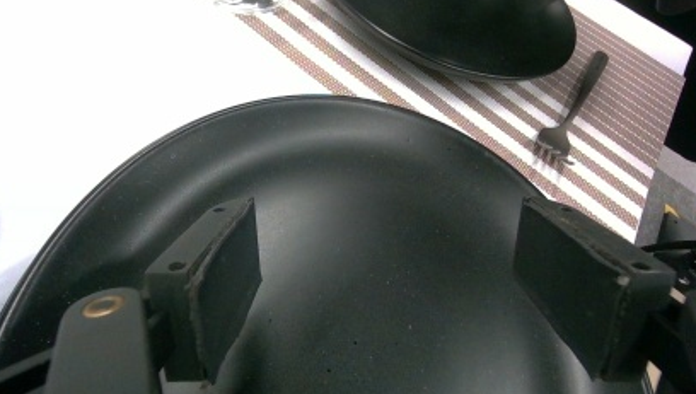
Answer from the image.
When you look at this photo, can you tell me which of the two, the point at (587,231) or the point at (21,208), is positioned farther away from the camera that took it?
Answer:
the point at (21,208)
Camera-to-point at (289,272) range in millimeters? Roughly is fine.
Answer:
146 mm
What depth does the camera see the point at (545,241) at in millimeters? Roughly is fine.
Answer:
86 mm
Which is farther away in this picture, the point at (133,283) or the point at (572,137)?
Answer:
the point at (572,137)
